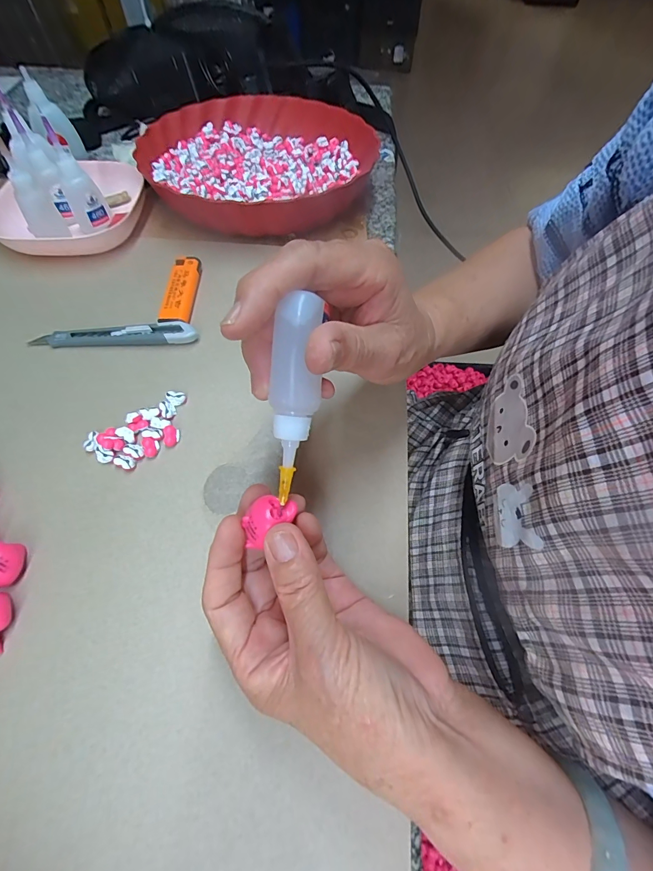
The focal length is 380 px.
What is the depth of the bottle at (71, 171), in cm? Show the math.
Edges: (42, 115), (99, 228)
True size ~ 11.6 cm
Size in pixels = sqrt((99 - 42)**2 + (228 - 115)**2) = 127 px
Depth = focal length * true size / size in pixels = 380 * 11.6 / 127 = 34.7 cm
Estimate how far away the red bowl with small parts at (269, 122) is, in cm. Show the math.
Edges: (133, 157), (378, 157)
True size ~ 26.3 cm
Size in pixels = 378 - 133 = 245 px
Depth = focal length * true size / size in pixels = 380 * 26.3 / 245 = 40.8 cm
